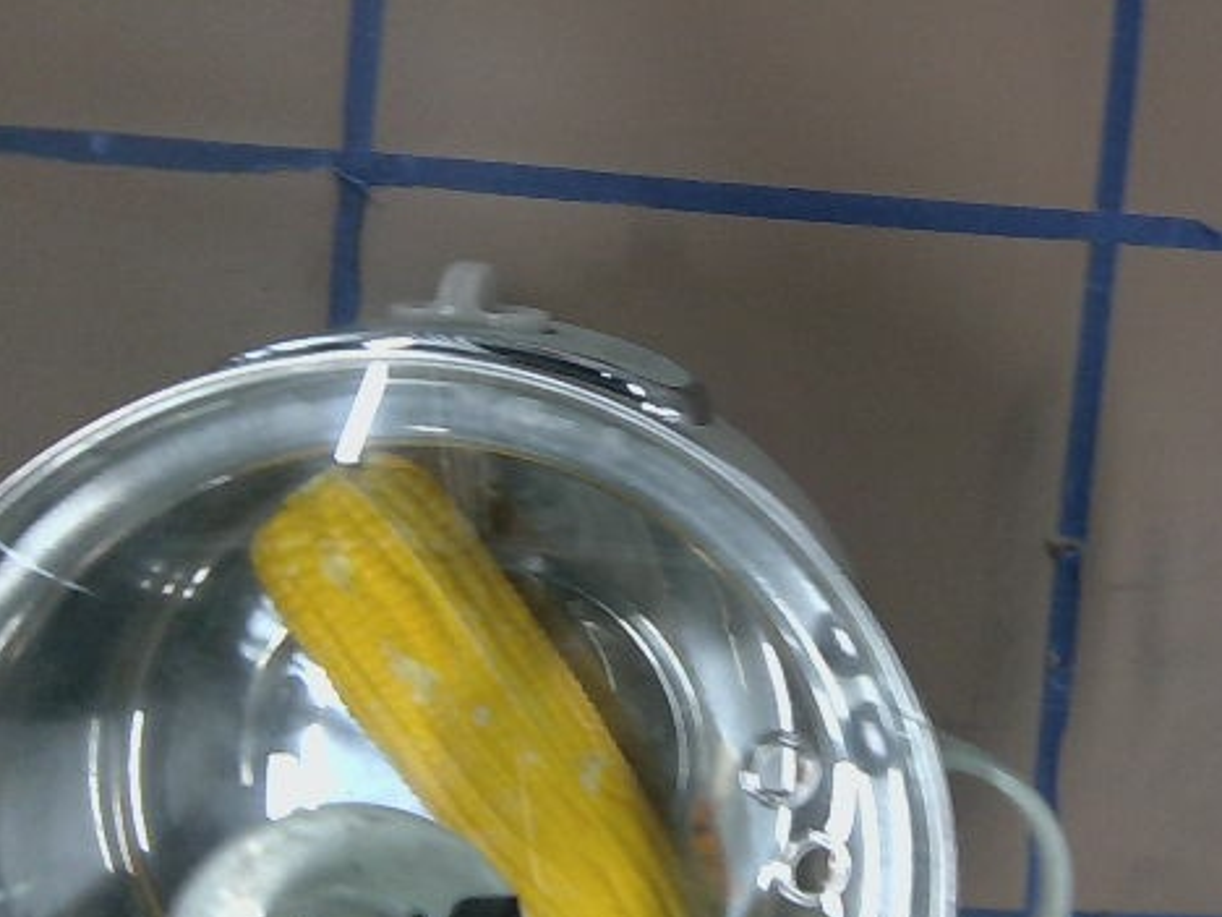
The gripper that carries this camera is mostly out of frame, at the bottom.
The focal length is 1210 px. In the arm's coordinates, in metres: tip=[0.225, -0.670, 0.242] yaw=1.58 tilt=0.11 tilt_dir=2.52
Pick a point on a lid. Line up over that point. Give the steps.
Lid: pixel (147, 722)
Spot straight below the gripper: (813, 715)
Error right in the image ≈ -0.174 m
Error up in the image ≈ -0.006 m
Image right, in the arm's axes = (cos(yaw), sin(yaw)) = (cos(1.58), sin(1.58)) = (-0.009, 1.000)
Image up, in the arm's axes = (-sin(yaw), cos(yaw)) = (-1.000, -0.009)
Move = error right * image right + error up * image up = -0.174 * (-0.009, 1.000) + (-0.006) * (-1.000, -0.009) = (0.008, -0.174) m
New position = tip + move = (0.225, -0.670) + (0.008, -0.174) = (0.233, -0.844) m
Length of the move = sqrt(0.008^2 + (-0.174)^2) = 0.174 m
Already lined up (within 0.02 m)? 0.174 >= 0.02, so no
